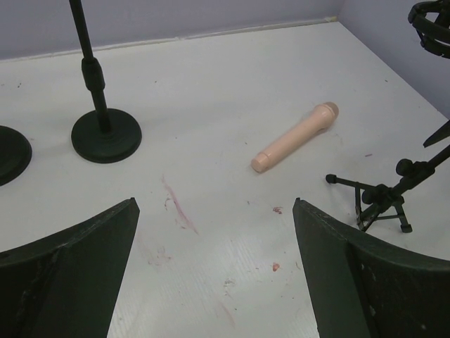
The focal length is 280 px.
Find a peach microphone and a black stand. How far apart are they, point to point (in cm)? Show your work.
Peach microphone: at (325, 113), depth ≈ 54.2 cm
Black stand: at (107, 134), depth ≈ 44.9 cm
Gap in the image plane ≈ 39.5 cm
Depth gap = 54.2 − 44.9 = 9.3 cm
Total distance = √(gap in the image plane² + depth gap²) = √(39.5² + 9.3²) = 40.6 cm
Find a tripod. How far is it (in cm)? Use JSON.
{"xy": [382, 197], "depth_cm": 39.4}
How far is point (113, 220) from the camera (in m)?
0.120
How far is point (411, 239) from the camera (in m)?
0.469
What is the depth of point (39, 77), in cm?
51.0
